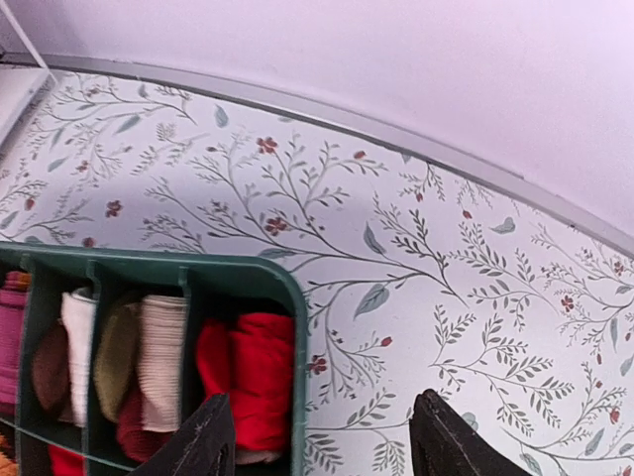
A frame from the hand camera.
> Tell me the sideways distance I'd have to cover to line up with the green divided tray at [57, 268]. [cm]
17.3 cm to the left.
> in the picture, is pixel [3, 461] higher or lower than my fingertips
Lower.
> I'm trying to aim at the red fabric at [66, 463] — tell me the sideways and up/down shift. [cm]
16.7 cm to the left and 10.9 cm down.
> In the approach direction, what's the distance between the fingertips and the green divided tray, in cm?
8.9 cm.
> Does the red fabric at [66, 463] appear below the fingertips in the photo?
Yes.
